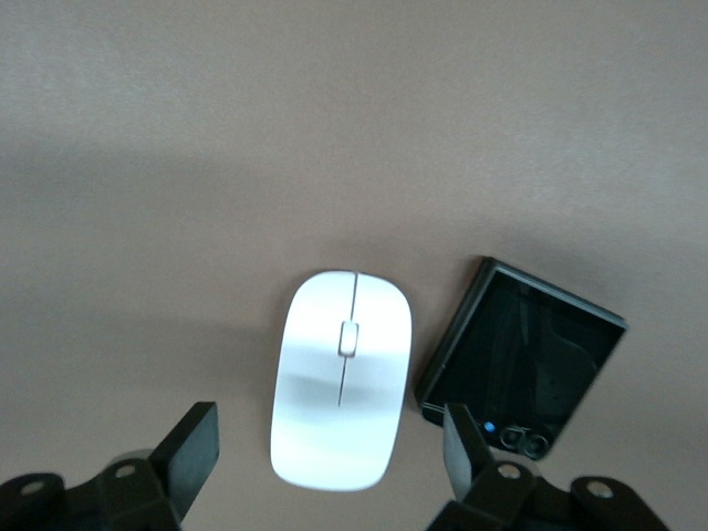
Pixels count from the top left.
[INFO] the mouse at (344, 381) depth (millimeters): 183
[INFO] the phone at (519, 354) camera depth (millimeters): 191
[INFO] camera depth of the spot at (509, 25) (millimeters): 177
